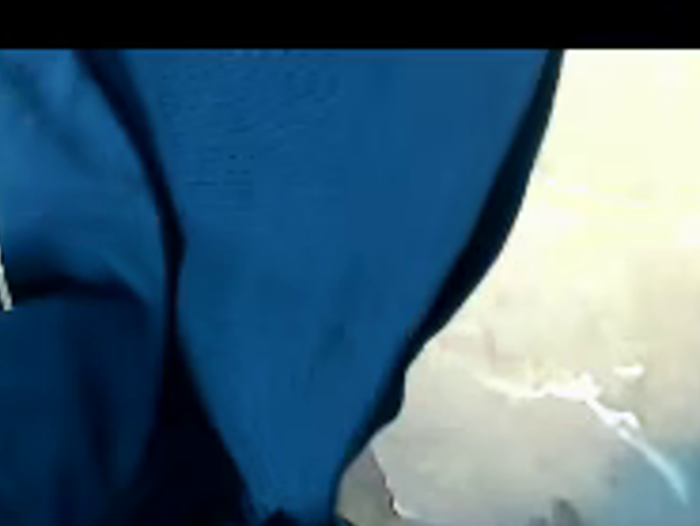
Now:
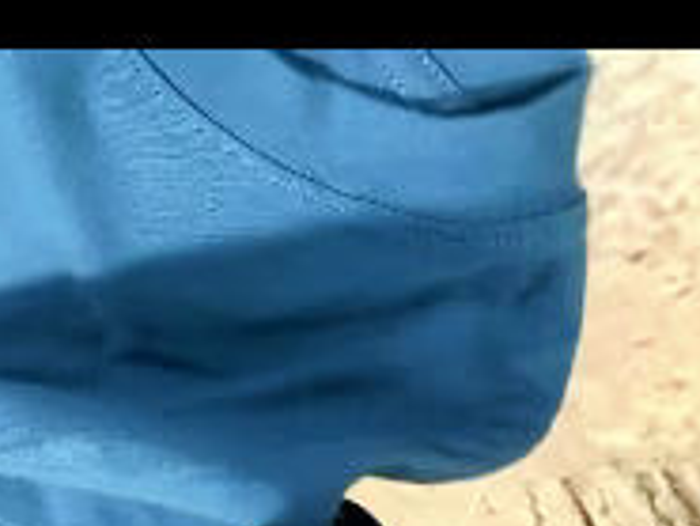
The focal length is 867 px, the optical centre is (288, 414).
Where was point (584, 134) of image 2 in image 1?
out of view
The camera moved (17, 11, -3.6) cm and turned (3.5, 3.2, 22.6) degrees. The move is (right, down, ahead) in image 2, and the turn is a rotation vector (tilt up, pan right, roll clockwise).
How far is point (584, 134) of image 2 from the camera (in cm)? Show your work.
Same point in image 1: out of view, so can't triangulate
Estimated depth: about 18.8 cm
